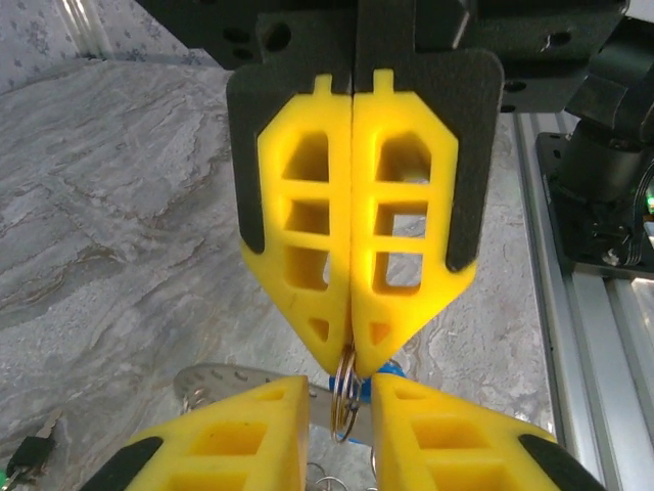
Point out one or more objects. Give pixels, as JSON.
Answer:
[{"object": "blue key", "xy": [365, 390]}]

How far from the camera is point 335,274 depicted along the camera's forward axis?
0.279 feet

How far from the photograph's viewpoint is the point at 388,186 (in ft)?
0.25

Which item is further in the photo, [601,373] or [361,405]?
[601,373]

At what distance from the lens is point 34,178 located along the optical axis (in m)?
0.42

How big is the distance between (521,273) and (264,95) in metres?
0.28

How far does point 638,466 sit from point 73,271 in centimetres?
40.3

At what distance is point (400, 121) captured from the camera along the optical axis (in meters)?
0.07

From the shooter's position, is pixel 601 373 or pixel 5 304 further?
pixel 5 304

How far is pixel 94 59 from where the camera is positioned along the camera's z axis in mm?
682

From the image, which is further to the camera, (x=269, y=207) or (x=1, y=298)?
(x=1, y=298)

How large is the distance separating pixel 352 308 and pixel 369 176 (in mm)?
29

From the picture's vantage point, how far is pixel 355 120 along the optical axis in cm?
7.5

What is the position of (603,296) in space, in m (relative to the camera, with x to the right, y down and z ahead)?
(0.200, 0.037, 0.292)

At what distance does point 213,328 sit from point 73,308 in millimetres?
112

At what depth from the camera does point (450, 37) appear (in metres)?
0.07

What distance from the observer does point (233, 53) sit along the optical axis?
0.10m

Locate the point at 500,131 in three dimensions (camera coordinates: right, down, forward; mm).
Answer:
(194, -132, 459)
